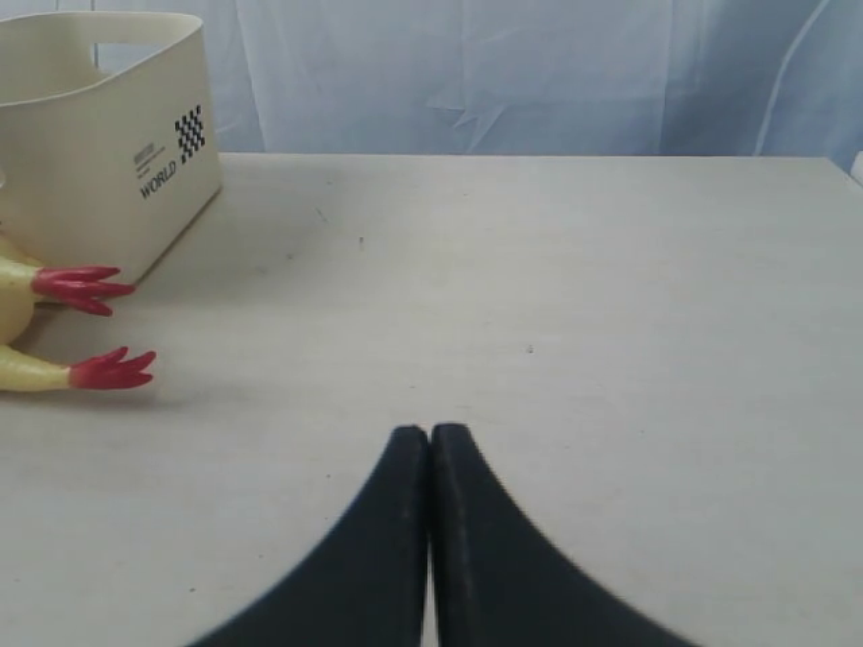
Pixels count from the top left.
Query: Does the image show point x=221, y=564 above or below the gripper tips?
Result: below
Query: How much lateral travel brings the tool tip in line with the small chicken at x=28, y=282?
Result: 21 centimeters left
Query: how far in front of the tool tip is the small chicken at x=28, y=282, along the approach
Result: 23 centimeters
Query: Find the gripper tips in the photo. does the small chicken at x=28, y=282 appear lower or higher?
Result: higher
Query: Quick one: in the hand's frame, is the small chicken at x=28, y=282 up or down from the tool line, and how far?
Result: 4 centimeters down
